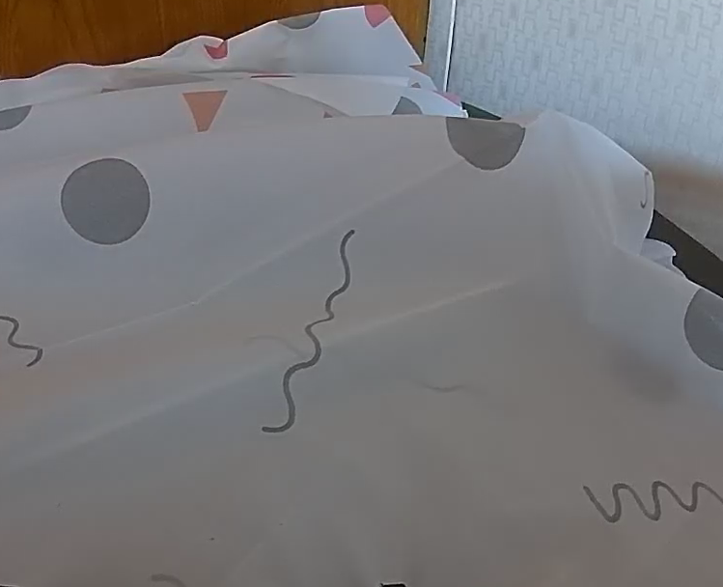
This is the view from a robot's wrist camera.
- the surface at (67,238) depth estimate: 18.7 cm
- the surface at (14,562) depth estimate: 10.3 cm
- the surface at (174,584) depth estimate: 10.8 cm
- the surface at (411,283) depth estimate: 20.5 cm
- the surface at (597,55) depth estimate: 41.0 cm
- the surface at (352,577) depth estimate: 11.8 cm
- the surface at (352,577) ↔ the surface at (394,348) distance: 7.8 cm
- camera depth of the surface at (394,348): 18.1 cm
